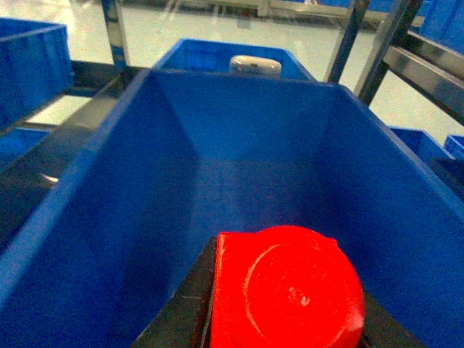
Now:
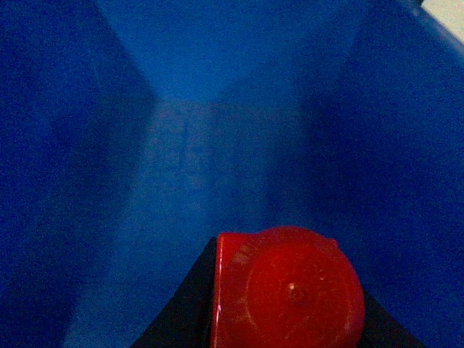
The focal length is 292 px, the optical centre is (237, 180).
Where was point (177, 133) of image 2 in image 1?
[215, 179]
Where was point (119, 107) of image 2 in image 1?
[174, 163]
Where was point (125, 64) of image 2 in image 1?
[180, 135]
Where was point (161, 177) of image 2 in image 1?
[209, 206]
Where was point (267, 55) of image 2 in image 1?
[274, 127]
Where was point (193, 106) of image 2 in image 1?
[224, 162]
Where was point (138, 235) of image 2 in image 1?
[199, 239]
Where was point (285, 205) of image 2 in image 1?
[293, 222]
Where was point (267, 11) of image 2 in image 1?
[273, 102]
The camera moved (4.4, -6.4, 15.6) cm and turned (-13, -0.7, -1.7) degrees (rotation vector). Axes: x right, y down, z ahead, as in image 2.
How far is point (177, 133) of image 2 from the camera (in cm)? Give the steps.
Same point in image 1: (215, 179)
Lens distortion: small
With the camera's turn undone = (215, 179) rotated by (13, 0.7, 1.7) degrees = (219, 111)
Disparity in x = 219 - 177 = 42 px
Pixels from centre = 219 - 237 = -18 px
Depth = (focal length · move right - pixels from centre · move ahead) / disparity = (292 · 4.4 - (-18) · 15.6) / 42 = (1284.8 - (-280.8)) / 42 = 1565.6 / 42 = 37.3 cm
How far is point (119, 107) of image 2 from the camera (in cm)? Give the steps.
Same point in image 1: (174, 163)
Lens distortion: small
With the camera's turn undone = (174, 163) rotated by (13, 0.7, 1.7) degrees = (177, 93)
Disparity in x = 177 - 119 = 58 px
Pixels from centre = 177 - 237 = -60 px
Depth = (focal length · move right - pixels from centre · move ahead) / disparity = (292 · 4.4 - (-60) · 15.6) / 58 = (1284.8 - (-936)) / 58 = 2220.8 / 58 = 38.3 cm
